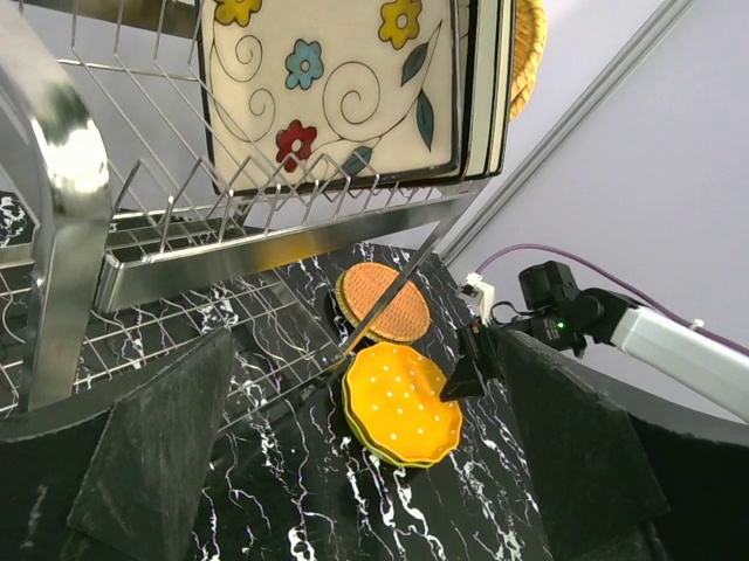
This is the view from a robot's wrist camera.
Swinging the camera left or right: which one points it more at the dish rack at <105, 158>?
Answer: Left.
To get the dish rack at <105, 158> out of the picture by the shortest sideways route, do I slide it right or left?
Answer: Left.
